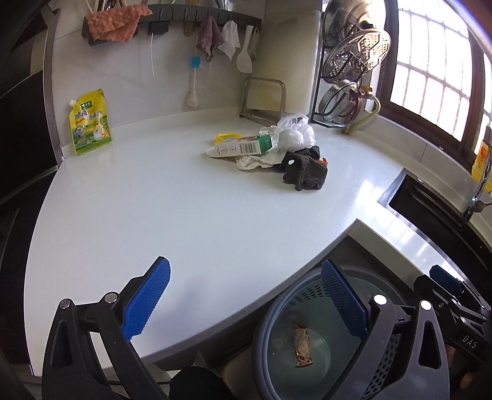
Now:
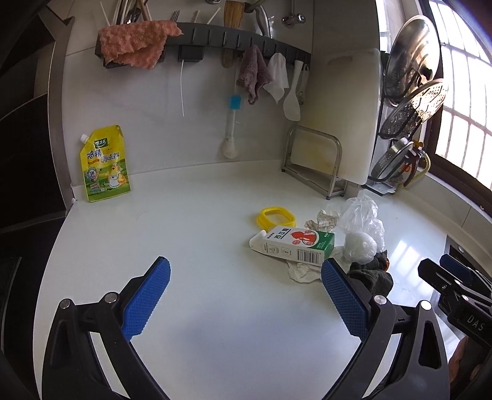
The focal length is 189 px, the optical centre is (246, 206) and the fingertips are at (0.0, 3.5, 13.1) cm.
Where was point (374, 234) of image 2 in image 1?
[301, 131]
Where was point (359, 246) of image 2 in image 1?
[287, 135]
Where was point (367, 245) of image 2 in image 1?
[292, 134]
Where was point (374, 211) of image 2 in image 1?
[304, 120]
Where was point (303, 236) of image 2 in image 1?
[245, 138]
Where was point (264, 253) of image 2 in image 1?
[217, 156]
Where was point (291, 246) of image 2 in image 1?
[235, 143]
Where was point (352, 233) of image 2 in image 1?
[282, 130]
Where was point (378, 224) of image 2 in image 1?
[308, 126]
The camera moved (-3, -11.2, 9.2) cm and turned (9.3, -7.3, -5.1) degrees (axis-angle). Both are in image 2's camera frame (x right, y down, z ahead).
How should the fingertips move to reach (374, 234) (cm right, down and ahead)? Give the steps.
In image 1: (301, 131)
Lens distortion: too large to triangulate
Depth ≈ 21.7 cm
Right of the camera ≈ 17.8 cm
Down from the camera ≈ 4.0 cm
Offset = (right, down, depth) − fingertips = (17.8, 4.0, 21.7) − (0.0, 3.5, 13.1) = (17.8, 0.5, 8.6) cm
Would closing now pinch that exact spot? no
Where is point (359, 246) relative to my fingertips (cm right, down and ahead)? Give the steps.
In image 1: (287, 135)
Lens distortion: too large to triangulate
Depth ≈ 20.7 cm
Right of the camera ≈ 14.5 cm
Down from the camera ≈ 5.2 cm
Offset = (right, down, depth) − fingertips = (14.5, 5.2, 20.7) − (0.0, 3.5, 13.1) = (14.5, 1.7, 7.6) cm
Would closing now pinch that exact spot? no
